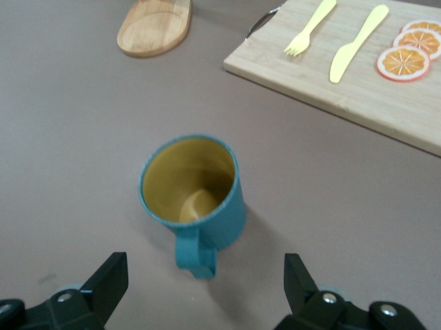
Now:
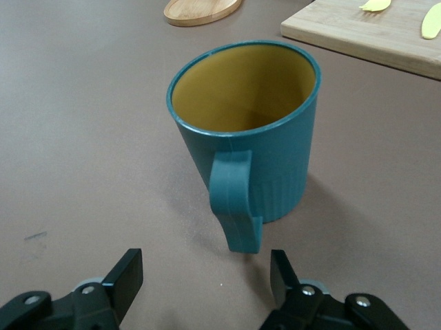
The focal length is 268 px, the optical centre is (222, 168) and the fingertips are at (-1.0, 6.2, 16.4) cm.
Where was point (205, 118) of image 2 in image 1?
[167, 186]
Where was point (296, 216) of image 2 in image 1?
[241, 241]
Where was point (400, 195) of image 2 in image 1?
[311, 222]
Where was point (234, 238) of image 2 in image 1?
[196, 274]
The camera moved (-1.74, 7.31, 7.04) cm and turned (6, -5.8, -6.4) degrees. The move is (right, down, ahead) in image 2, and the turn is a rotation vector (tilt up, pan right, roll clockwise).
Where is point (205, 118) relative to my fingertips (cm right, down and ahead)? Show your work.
Match in image 1: (167, 186)
Lens distortion: small
Corrected for the turn = (167, 186) rotated by (-6, 5.8, 6.4) degrees = (191, 209)
Parallax in y = 209 - 118 = 91 px
Pixels from centre = 209 - 168 = 41 px
Depth = (focal length * move down - pixels from centre * move ahead) / parallax = (268 * 7.31 - 41 * 7.04) / 91 = (1959.08 - 288.64) / 91 = 1670.44 / 91 = 18.4 cm
Right of the camera = (x - centre x) * depth / focal length = (205 - 222) * 18.4 / 268 = -1.2 cm
Down from the camera = (y - centre y) * depth / focal length = (118 - 168) * 18.4 / 268 = -3.4 cm
From the fingertips = (right, down, depth) - fingertips = (-1.2, -3.4, 18.4) - (-1.0, 6.2, 16.4) = (-0.2, -9.6, 2.0) cm
If I closed now, would that point be between the fingertips? no
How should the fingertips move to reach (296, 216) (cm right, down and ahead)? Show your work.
Match in image 1: (241, 241)
Lens distortion: small
Corrected for the turn = (241, 241) rotated by (-6, 5.8, 6.4) degrees = (259, 276)
Parallax in y = 276 - 216 = 60 px
Pixels from centre = 276 - 168 = 108 px
Depth = (focal length * move down - pixels from centre * move ahead) / parallax = (268 * 7.31 - 108 * 7.04) / 60 = (1959.08 - 760.32) / 60 = 1198.76 / 60 = 20.0 cm
Right of the camera = (x - centre x) * depth / focal length = (296 - 222) * 20.0 / 268 = 5.5 cm
Down from the camera = (y - centre y) * depth / focal length = (216 - 168) * 20.0 / 268 = 3.6 cm
From the fingertips = (right, down, depth) - fingertips = (5.5, 3.6, 20.0) - (-1.0, 6.2, 16.4) = (6.5, -2.6, 3.6) cm
If I closed now, would that point be between the fingertips? no
